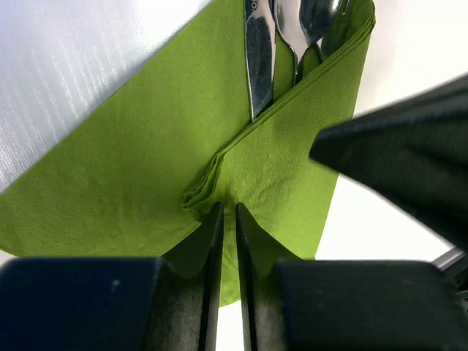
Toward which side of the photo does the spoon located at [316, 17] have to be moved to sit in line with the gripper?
left
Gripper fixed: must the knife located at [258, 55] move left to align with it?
yes
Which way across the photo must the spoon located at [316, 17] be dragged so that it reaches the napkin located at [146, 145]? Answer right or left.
left
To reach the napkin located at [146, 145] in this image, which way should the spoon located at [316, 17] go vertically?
down
